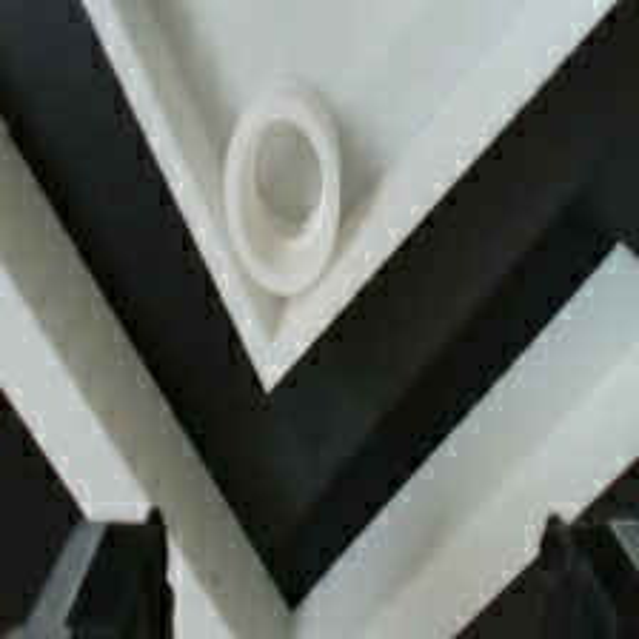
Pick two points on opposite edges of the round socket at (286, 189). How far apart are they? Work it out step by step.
Actual span ≈ 3.6 cm
Opposite edges: (223, 189), (340, 189)
Apparent span = 340 - 223 = 117 px
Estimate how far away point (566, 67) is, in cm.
14.2
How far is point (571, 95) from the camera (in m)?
0.14
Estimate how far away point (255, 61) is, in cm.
14.6
